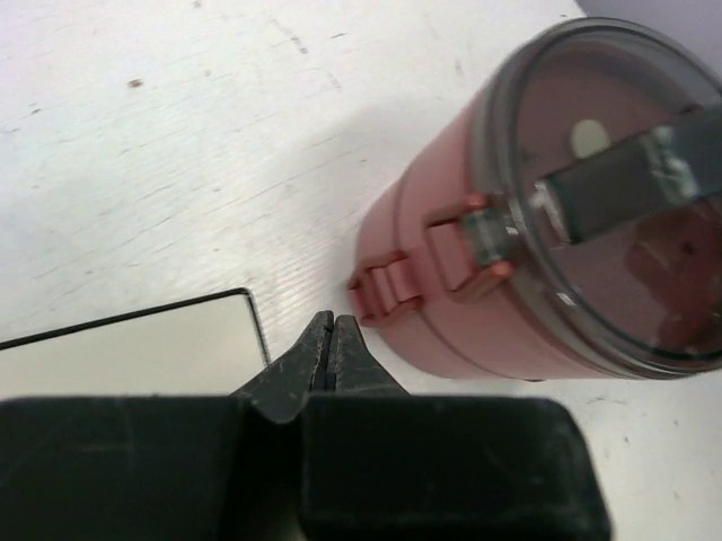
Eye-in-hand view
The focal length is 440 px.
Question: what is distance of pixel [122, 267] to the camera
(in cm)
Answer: 24.2

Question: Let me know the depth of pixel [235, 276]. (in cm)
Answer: 25.9

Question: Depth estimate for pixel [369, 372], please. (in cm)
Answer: 9.3

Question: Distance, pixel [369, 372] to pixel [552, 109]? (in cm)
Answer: 12.7

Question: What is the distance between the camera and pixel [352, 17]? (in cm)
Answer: 32.6

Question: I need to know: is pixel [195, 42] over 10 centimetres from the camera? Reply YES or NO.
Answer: YES

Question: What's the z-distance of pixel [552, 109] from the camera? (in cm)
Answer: 16.1

